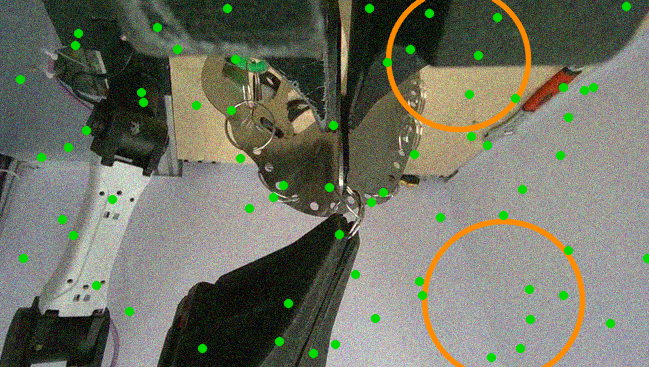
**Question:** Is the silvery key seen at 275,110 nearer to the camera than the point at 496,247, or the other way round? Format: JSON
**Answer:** {"result": "silvery key seen at 275,110"}

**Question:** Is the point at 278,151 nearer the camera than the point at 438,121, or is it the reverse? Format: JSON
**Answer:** {"result": "point at 278,151"}

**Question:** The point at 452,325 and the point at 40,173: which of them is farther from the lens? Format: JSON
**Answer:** {"result": "point at 452,325"}

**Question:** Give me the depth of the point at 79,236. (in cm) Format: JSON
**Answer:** {"result_cm": 38.9}

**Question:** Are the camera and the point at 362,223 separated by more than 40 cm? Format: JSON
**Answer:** {"result": true}

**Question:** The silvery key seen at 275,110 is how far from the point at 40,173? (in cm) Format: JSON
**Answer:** {"result_cm": 72.0}

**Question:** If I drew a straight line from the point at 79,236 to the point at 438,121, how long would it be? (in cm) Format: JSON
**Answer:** {"result_cm": 63.7}

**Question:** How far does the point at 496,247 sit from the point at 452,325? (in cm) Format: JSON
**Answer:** {"result_cm": 21.7}

